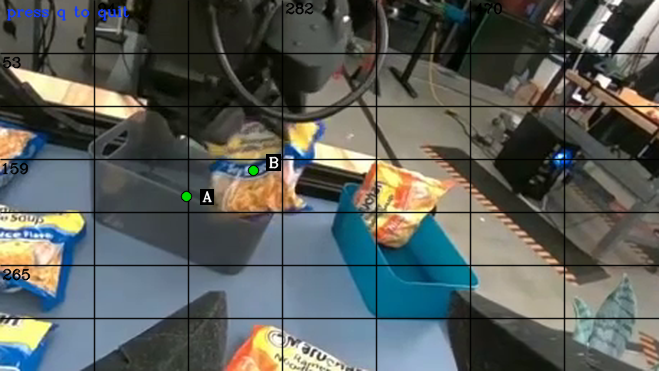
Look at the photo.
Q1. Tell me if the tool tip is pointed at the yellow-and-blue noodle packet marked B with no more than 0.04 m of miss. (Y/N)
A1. N

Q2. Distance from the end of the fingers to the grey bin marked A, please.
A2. roughly 0.377 m

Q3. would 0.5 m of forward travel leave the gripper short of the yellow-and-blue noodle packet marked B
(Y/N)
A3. N

